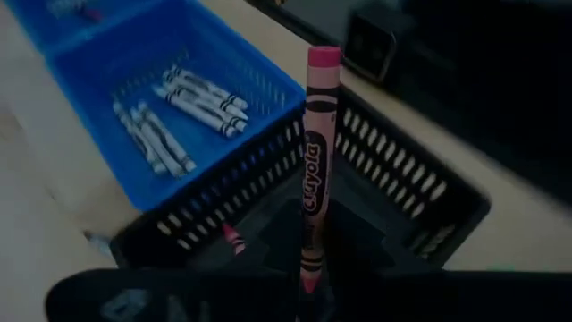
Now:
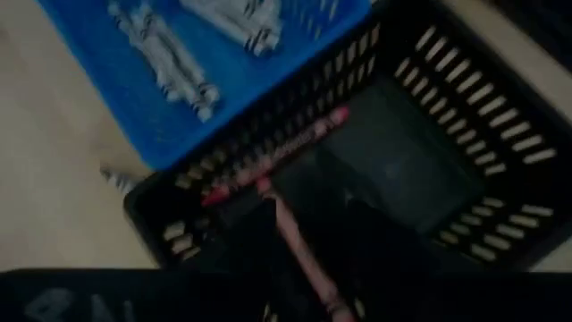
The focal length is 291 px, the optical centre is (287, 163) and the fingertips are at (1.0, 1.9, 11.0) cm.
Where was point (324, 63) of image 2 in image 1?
[277, 134]
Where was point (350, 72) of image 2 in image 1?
[299, 144]
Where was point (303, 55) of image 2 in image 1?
[259, 126]
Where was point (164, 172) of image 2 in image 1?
[150, 214]
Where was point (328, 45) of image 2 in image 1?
[278, 119]
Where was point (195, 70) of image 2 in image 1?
[178, 147]
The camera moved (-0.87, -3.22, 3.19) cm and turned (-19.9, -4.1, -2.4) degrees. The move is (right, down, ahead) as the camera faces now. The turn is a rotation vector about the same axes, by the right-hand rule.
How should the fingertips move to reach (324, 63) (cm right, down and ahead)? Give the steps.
Match in image 1: (277, 134)
Lens distortion: small
Without the rotation = (277, 134) rotated by (19.9, 4.1, 2.4) degrees = (302, 24)
Parallax in y = 24 - 63 = -39 px
Pixels from centre = 24 - 163 = -139 px
Depth = (focal length * move down - pixels from centre * move ahead) / parallax = (291 * (-3.22) - (-139) * 3.19) / (-39) = (-937.02 - (-443.41)) / (-39) = -493.61 / (-39) = 12.7 cm
Right of the camera = (x - centre x) * depth / focal length = (324 - 287) * 12.7 / 291 = 1.6 cm
Down from the camera = (y - centre y) * depth / focal length = (63 - 163) * 12.7 / 291 = -4.4 cm
Offset = (right, down, depth) - fingertips = (1.6, -4.4, 12.7) - (1.0, 1.9, 11.0) = (0.6, -6.3, 1.7) cm
If I closed now, would that point be between the fingertips? no
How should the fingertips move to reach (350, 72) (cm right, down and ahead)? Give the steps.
Match in image 1: (299, 144)
Lens distortion: small
Without the rotation = (299, 144) rotated by (19.9, 4.1, 2.4) degrees = (325, 36)
Parallax in y = 36 - 72 = -36 px
Pixels from centre = 36 - 163 = -127 px
Depth = (focal length * move down - pixels from centre * move ahead) / parallax = (291 * (-3.22) - (-127) * 3.19) / (-36) = (-937.02 - (-405.13)) / (-36) = -531.89 / (-36) = 14.8 cm
Right of the camera = (x - centre x) * depth / focal length = (350 - 287) * 14.8 / 291 = 3.2 cm
Down from the camera = (y - centre y) * depth / focal length = (72 - 163) * 14.8 / 291 = -4.6 cm
Offset = (right, down, depth) - fingertips = (3.2, -4.6, 14.8) - (1.0, 1.9, 11.0) = (2.2, -6.5, 3.8) cm
If I closed now, would that point be between the fingertips? no
